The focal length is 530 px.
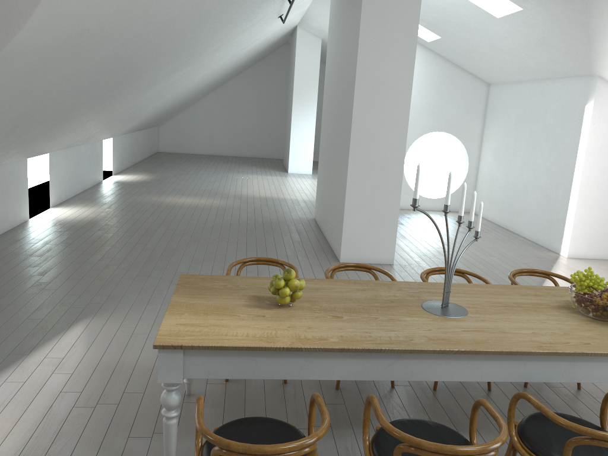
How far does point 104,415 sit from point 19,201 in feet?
17.3

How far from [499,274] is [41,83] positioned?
5507 mm

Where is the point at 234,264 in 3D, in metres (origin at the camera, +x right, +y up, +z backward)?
(-0.52, -0.39, -3.95)

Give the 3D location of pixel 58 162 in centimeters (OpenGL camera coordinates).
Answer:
(-415, 83, -890)

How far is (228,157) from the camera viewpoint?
1860cm

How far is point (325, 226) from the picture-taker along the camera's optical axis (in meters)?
8.00

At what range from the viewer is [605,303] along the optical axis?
9.55 feet

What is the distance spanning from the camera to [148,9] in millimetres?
4322

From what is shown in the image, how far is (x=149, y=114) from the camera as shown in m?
12.8

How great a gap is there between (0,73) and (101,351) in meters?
2.10

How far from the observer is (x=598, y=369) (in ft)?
8.82

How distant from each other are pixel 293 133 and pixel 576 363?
1300cm

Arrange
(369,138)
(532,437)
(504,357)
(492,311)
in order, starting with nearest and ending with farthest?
(532,437), (504,357), (492,311), (369,138)

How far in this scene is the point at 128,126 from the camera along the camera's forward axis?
40.1ft

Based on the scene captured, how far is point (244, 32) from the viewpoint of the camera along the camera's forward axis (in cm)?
935

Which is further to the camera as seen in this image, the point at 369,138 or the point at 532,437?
the point at 369,138

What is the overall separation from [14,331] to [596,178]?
293 inches

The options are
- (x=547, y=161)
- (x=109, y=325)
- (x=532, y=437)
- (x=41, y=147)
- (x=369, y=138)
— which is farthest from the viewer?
(x=547, y=161)

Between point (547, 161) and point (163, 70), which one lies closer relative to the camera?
point (163, 70)

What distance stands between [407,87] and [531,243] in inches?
150

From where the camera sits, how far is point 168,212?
896 centimetres

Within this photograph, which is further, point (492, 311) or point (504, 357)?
point (492, 311)

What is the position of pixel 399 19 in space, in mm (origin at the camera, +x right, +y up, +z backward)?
(1119, 2259, -6182)
